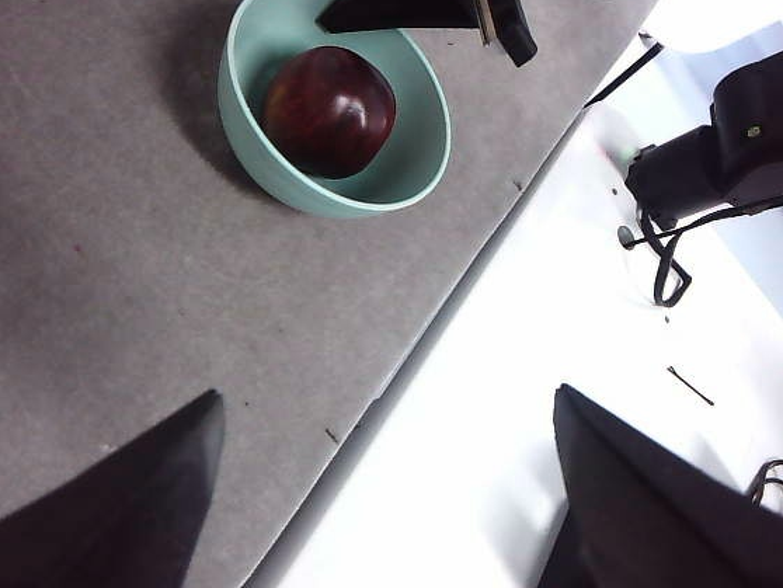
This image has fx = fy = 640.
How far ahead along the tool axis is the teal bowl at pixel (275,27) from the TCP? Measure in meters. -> 0.224 m.
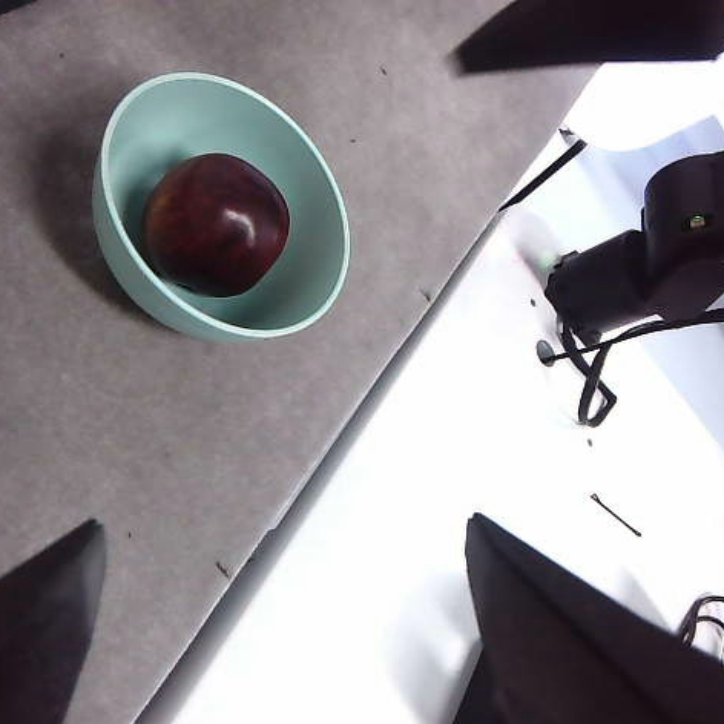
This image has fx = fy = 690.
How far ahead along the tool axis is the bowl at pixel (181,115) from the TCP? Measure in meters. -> 0.232 m.
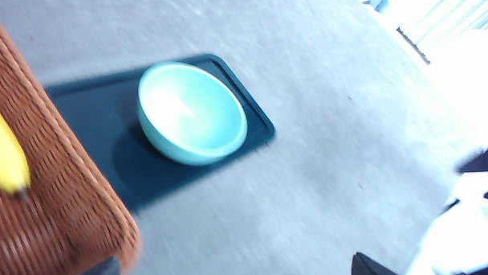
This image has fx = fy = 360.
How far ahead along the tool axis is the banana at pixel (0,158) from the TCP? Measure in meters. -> 0.158 m.
